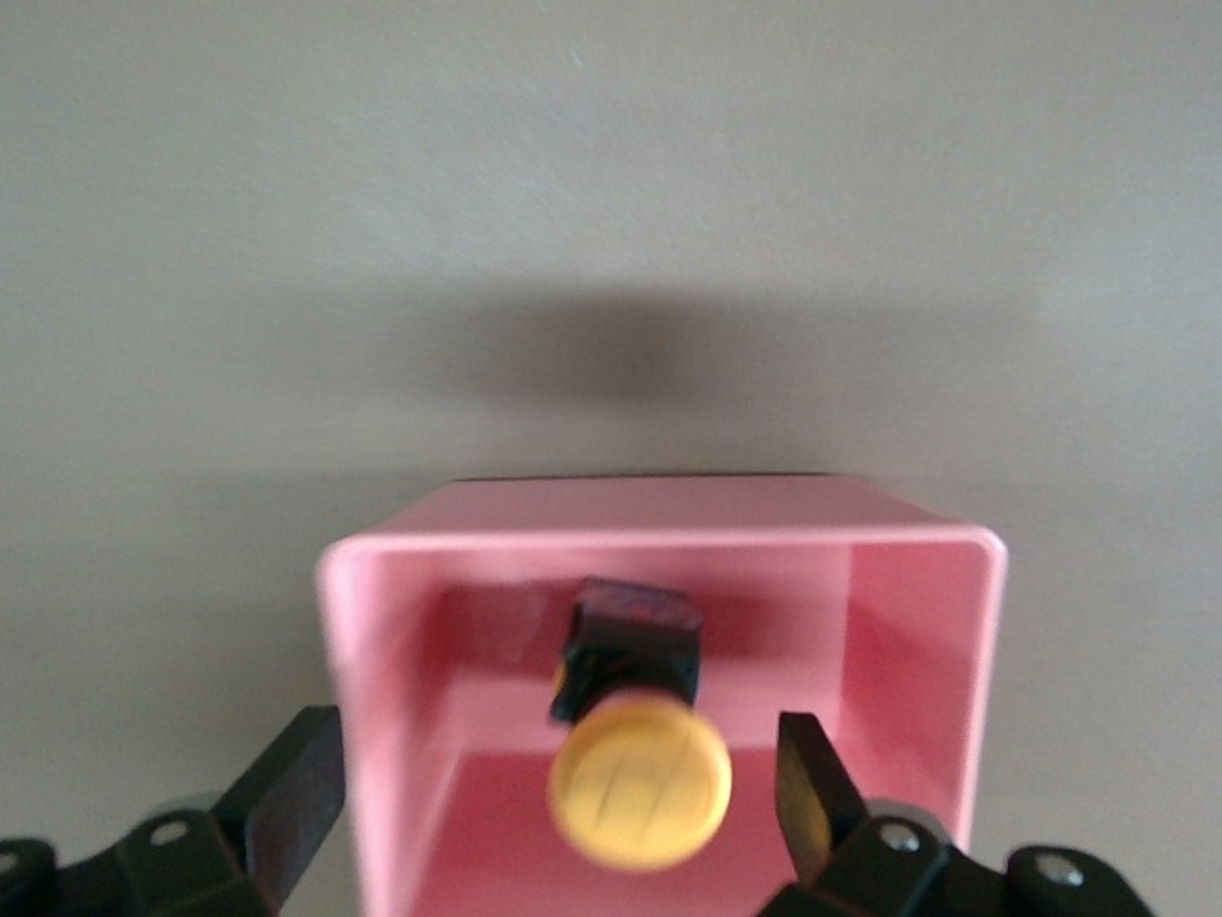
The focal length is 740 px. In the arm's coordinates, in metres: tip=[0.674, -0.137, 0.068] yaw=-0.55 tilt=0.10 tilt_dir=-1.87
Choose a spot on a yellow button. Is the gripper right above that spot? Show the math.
Yellow button: at (640, 780)
Going straight down, the gripper lands at: (567, 730)
Error right in the picture ~ 0.015 m
Error up in the picture ~ -0.006 m
Picture right, in the arm's axes = (cos(yaw), sin(yaw)) = (cos(-0.55), sin(-0.55)) = (0.853, -0.523)
Picture up, in the arm's axes = (-sin(yaw), cos(yaw)) = (0.523, 0.853)
Move = error right * picture right + error up * picture up = 0.015 * (0.853, -0.523) + (-0.006) * (0.523, 0.853) = (0.010, -0.013) m
Goal = tip + move = (0.674, -0.137) + (0.010, -0.013) = (0.684, -0.150) m
Distance to move = sqrt(0.010**2 + (-0.013)**2) = 0.016 m
Lined up (within 0.02 m)? 0.016 < 0.02, so yes
